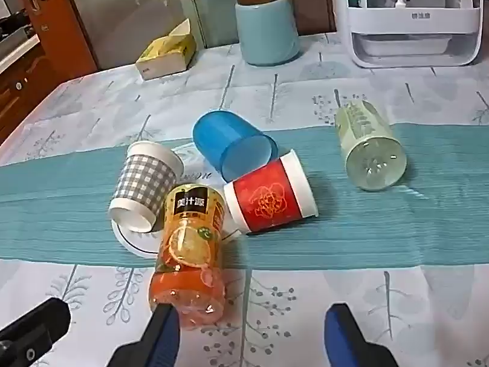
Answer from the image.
Operator: Which horizontal direction does the red cup at x=272, y=196 take toward the tissue box at x=167, y=54 in this image, right or left?
Robot: left
Operator: Considering the gripper fingers open to 2 inches, is the red cup at x=272, y=196 narrow enough to fit between them? Return a boolean.
Robot: false
Operator: Tell me whether the tissue box at x=167, y=54 has to head closer to the camera or farther from the camera to reach the red cup at x=272, y=196.
Robot: closer
Operator: If the red cup at x=272, y=196 marks the destination, how far should the blue cup at x=235, y=147 travel left/right, up/down and forward/back as the camera sees it?
Robot: 1.4 inches right, 2.2 inches down, 2.2 inches back
